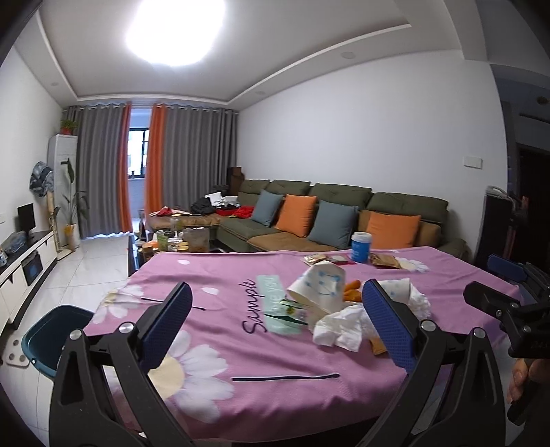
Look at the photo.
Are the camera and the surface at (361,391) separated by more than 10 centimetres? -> Yes
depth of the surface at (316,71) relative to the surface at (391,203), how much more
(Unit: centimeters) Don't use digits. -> Forty-seven centimetres
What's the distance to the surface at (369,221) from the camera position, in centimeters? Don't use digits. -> One hundred eighty-seven centimetres
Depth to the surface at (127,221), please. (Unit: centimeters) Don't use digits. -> Three hundred twenty-seven centimetres
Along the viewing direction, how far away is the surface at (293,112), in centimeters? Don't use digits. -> Two hundred ninety centimetres
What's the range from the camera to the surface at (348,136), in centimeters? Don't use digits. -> Two hundred twenty-six centimetres
